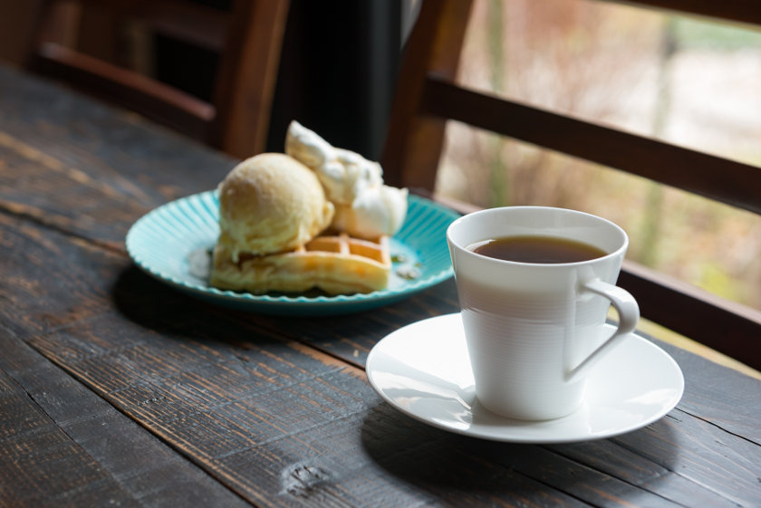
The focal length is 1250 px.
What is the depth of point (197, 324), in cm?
70.6
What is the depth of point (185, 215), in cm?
82.9
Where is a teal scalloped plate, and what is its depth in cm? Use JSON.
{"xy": [197, 236], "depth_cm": 81.1}
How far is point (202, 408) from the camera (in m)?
0.617
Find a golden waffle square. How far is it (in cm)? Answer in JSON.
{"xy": [309, 268], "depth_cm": 72.6}
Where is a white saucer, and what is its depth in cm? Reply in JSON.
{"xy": [454, 406], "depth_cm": 59.6}
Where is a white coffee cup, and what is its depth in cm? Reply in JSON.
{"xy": [537, 310], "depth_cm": 56.4}
